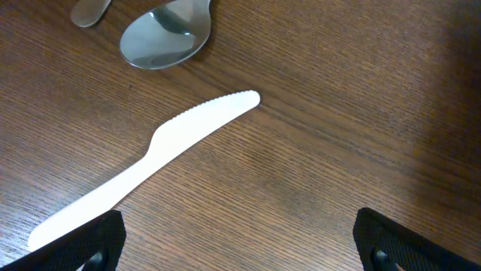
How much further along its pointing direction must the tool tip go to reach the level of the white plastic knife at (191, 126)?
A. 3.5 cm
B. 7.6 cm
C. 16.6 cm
B.
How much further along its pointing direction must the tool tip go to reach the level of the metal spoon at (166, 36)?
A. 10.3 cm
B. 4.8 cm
A.
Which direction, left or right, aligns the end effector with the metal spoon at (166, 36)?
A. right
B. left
B.
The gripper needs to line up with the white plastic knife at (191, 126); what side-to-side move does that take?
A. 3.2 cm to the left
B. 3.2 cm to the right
A.
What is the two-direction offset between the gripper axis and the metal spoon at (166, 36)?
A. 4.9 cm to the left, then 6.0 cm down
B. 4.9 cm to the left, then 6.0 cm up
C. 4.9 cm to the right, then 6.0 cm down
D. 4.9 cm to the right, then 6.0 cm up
B.
